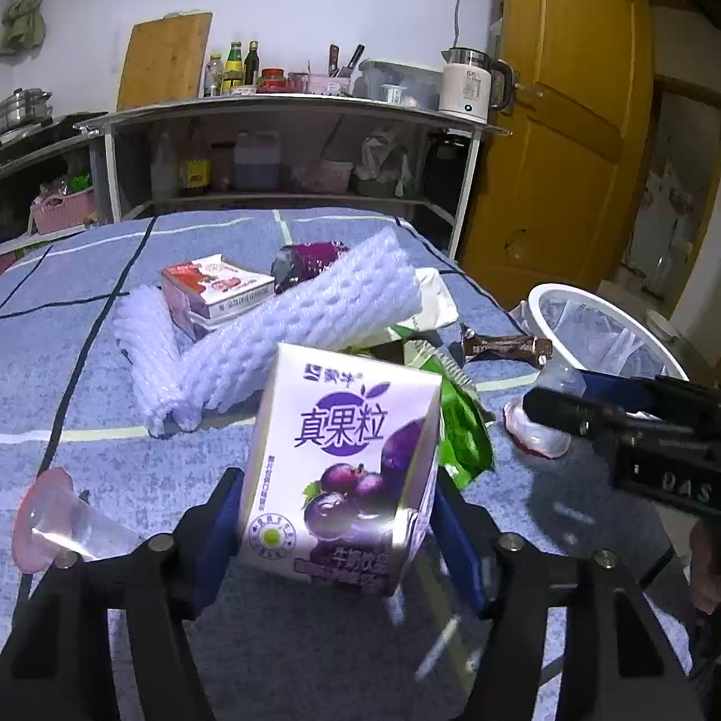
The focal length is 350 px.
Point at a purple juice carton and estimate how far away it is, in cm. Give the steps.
Location: (340, 475)
Opposite edges: (249, 453), (434, 487)
Size in pixels = √((434 - 249)² + (487 - 453)²) = 188 px
Physical size ≈ 5.7 cm
Depth = focal length · physical size / size in pixels = 350 · 5.7 / 188 = 10.6 cm
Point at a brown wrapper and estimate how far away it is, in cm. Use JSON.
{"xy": [522, 347], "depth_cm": 22.0}
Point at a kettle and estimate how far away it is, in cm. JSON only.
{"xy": [465, 103], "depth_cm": 66.0}
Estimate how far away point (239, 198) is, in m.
1.067
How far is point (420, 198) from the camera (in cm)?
112.7
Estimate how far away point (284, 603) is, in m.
0.106
